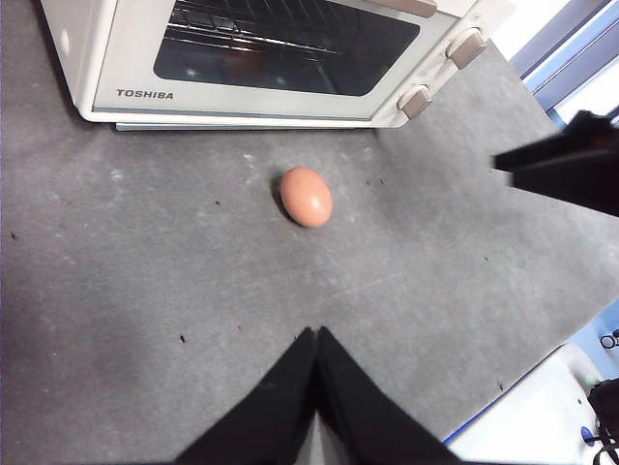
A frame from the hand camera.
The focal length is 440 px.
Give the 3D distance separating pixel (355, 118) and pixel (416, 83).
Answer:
Approximately 2.9 inches
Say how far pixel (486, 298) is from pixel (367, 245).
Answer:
Approximately 6.7 inches
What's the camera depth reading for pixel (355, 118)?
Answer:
Approximately 19.3 inches
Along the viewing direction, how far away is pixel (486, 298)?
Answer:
Approximately 20.1 inches
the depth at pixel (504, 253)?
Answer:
Approximately 23.0 inches
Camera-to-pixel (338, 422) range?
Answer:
Approximately 3.0 inches
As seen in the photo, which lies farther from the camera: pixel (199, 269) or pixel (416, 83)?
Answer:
Pixel (416, 83)
